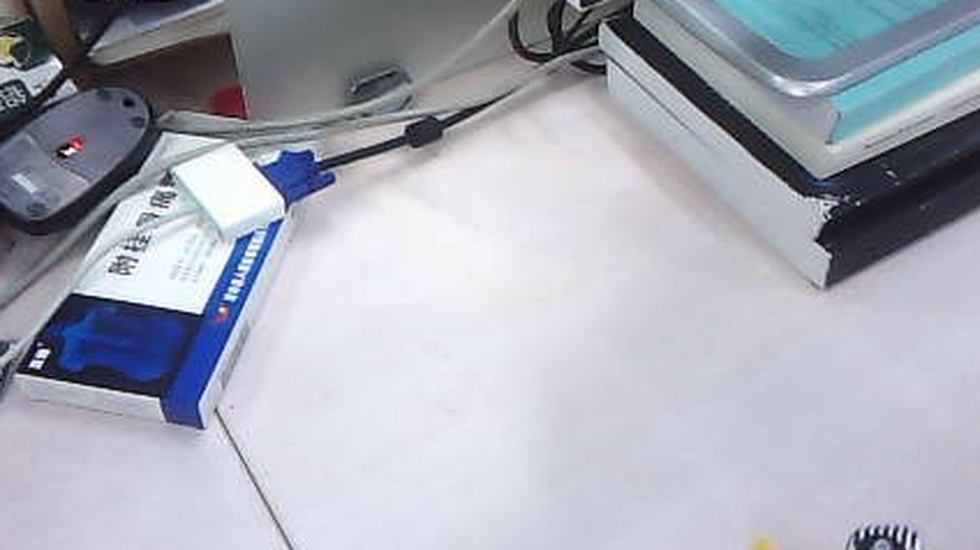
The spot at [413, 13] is 6.3 cm above the table.
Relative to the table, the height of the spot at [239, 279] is 2.3 cm.
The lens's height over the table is 46.1 cm.
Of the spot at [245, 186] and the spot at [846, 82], the spot at [846, 82] is higher.
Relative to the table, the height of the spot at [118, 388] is 2.3 cm.
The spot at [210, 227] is 2.5 cm above the table.
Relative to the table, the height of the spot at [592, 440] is 0.0 cm.
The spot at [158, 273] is 2.4 cm above the table.
